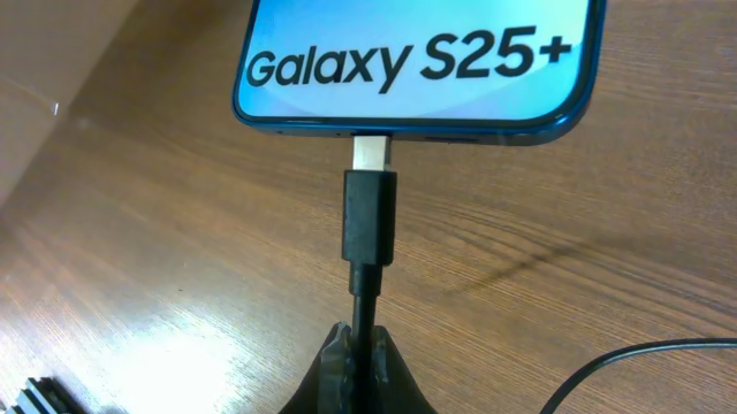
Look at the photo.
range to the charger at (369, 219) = 8.4 centimeters
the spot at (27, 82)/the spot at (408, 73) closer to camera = The spot at (408, 73)
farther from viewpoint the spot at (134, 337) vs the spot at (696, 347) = The spot at (134, 337)
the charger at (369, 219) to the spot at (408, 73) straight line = 3.2 centimeters
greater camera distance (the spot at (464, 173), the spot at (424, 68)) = The spot at (464, 173)
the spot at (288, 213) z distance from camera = 40.9 centimeters
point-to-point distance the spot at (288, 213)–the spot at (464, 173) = 19.1 centimeters
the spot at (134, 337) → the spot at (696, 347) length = 52.0 centimeters
